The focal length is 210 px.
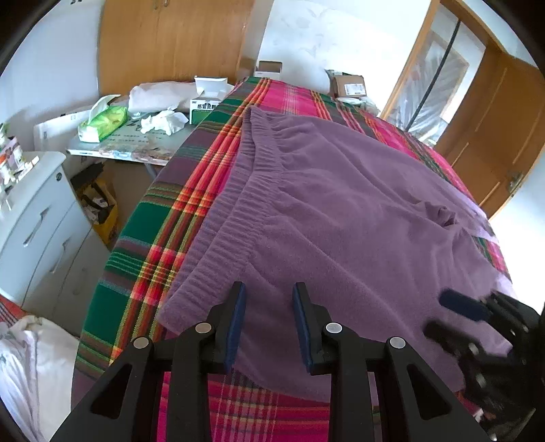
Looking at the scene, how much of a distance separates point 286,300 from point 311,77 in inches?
59.32

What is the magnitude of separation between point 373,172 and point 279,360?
9.66 inches

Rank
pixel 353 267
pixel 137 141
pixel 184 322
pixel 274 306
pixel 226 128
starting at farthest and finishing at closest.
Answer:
pixel 137 141 > pixel 226 128 > pixel 353 267 > pixel 274 306 > pixel 184 322

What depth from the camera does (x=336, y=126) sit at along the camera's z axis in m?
0.293

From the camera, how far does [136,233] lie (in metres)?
0.135

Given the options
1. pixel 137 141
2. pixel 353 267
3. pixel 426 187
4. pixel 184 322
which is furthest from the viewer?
pixel 137 141

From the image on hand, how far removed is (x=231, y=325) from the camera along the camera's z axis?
7.9 cm

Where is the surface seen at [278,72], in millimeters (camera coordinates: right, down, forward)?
(45, -1025, 1042)

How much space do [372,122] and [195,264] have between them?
56.4cm

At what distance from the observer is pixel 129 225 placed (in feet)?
0.450

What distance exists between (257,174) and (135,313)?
149 millimetres

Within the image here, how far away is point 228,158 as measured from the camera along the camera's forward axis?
0.208 m

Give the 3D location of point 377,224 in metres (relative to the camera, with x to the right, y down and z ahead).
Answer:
(0.100, -0.009, 0.179)

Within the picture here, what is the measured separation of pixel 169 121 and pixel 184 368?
0.516m

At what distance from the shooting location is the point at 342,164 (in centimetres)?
22.9

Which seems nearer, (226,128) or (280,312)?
(280,312)

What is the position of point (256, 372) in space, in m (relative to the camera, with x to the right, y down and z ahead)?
(-0.008, 0.077, 0.099)

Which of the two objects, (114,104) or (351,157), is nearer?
(351,157)

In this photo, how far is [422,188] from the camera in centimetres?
27.3

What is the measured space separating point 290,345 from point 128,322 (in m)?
0.099

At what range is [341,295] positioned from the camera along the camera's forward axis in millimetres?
126

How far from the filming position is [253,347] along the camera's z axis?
105mm
